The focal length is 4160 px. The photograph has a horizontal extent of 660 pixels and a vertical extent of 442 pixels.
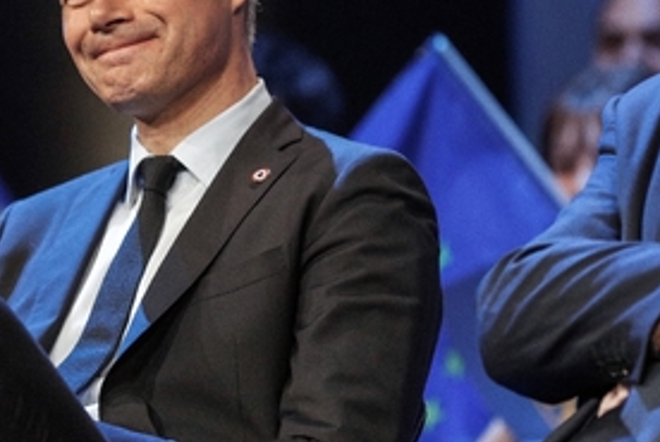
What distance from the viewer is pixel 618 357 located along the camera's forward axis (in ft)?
14.0

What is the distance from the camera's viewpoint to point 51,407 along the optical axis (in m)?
4.10

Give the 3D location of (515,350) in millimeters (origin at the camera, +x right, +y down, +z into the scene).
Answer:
(195, 136, 4379)

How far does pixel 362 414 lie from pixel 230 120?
0.79m

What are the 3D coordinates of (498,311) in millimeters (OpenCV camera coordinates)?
(180, 97, 4437)

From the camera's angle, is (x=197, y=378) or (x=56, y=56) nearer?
(x=197, y=378)

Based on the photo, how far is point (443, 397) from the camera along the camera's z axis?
8.77 m

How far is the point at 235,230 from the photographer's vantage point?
5.02 meters

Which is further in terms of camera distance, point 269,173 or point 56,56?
point 56,56

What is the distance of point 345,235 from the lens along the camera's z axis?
4.88 meters

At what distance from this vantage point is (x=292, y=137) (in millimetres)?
5265

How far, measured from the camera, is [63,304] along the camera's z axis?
5244mm

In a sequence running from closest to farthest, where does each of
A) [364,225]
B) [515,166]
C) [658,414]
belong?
[658,414] → [364,225] → [515,166]

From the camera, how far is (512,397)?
8.08 m

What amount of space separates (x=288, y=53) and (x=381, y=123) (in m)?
0.44

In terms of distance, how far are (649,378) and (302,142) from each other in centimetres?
109

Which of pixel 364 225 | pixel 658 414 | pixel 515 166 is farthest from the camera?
pixel 515 166

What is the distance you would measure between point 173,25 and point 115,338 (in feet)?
1.77

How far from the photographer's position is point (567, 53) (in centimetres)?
925

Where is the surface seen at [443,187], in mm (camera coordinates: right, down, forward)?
(237, -70, 8691)

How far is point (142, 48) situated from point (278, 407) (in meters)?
0.70

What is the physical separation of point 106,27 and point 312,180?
1.60 ft

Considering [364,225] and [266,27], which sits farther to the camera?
[266,27]
